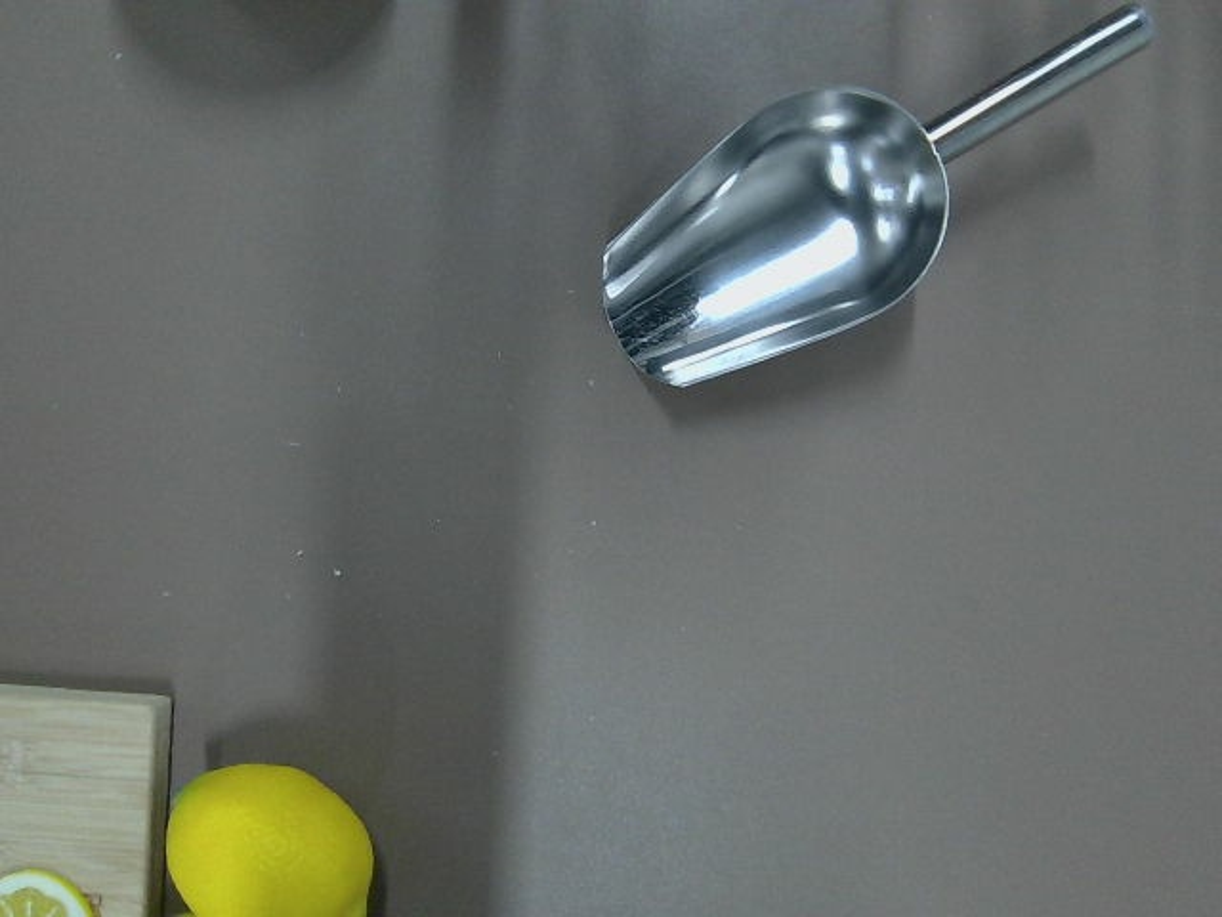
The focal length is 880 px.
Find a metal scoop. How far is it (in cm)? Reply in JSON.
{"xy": [808, 220], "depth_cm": 37.7}
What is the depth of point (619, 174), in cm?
40.7
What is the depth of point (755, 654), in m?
0.40
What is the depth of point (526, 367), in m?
0.41
